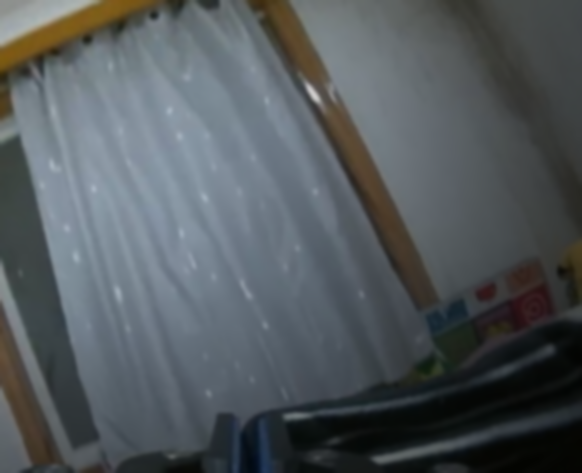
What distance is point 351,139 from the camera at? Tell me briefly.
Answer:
I'd estimate 2.11 meters.
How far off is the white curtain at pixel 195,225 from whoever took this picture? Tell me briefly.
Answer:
It's about 1.96 meters away.
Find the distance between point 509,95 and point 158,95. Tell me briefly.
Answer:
Somewhere around 1.37 meters.
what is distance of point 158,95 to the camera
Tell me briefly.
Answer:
2.06 meters or so.
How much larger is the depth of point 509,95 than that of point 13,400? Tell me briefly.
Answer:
I'd say 0.38 meters.
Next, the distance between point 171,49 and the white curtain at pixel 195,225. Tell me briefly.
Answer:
About 0.70 meters.
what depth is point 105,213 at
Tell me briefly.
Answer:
Roughly 1.94 meters.
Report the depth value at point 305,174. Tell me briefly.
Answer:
1.96 meters.
